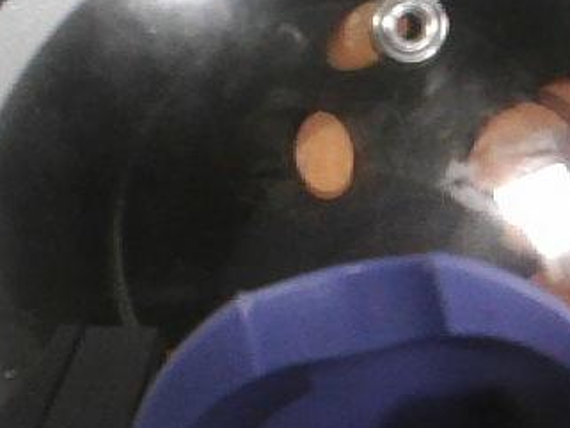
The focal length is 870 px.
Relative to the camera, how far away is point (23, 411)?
9.4cm

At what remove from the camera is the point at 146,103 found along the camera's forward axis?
23.5cm

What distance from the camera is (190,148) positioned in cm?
25.5

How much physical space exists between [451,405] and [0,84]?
12.9cm

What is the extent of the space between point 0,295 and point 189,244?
0.249 ft

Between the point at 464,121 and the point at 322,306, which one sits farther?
the point at 464,121

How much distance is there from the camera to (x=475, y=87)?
24.6cm

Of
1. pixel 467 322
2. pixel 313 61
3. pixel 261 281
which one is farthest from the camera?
pixel 261 281

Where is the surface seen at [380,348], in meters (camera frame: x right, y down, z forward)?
(0.010, 0.013, 0.086)

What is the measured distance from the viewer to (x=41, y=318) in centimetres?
21.8

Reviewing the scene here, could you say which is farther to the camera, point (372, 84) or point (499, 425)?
point (372, 84)

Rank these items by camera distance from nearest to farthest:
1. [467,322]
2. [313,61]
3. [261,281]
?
[467,322] < [313,61] < [261,281]

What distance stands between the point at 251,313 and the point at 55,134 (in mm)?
135

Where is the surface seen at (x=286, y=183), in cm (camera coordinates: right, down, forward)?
(0.1, -0.9, 26.5)

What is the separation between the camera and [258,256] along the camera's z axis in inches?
10.69

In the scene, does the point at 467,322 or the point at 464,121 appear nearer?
the point at 467,322

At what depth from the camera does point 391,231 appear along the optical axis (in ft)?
0.854

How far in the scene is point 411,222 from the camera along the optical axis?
258 mm

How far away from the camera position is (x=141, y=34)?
0.209 m

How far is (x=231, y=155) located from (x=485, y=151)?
0.246 ft

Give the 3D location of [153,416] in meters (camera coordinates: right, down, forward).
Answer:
(-0.013, 0.020, 0.089)

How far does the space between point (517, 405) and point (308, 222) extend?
0.181m

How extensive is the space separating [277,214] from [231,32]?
2.46 inches
